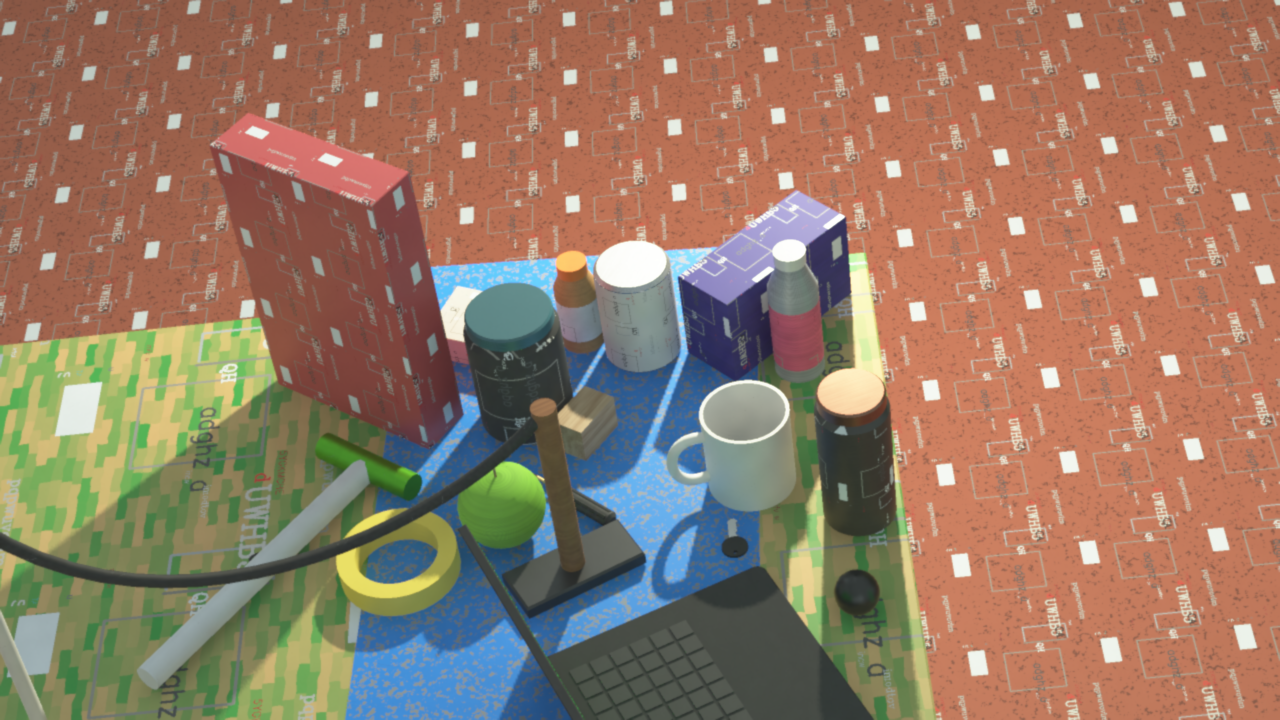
The distance separating the jar located at (515,355) and the bottle located at (795,315) is roughly 0.3 meters.
From where the picture was taken, the jar located at (515,355) is about 2.3 meters away.
Relative to the camera, point (335,514) sits at a depth of 2.3 meters.
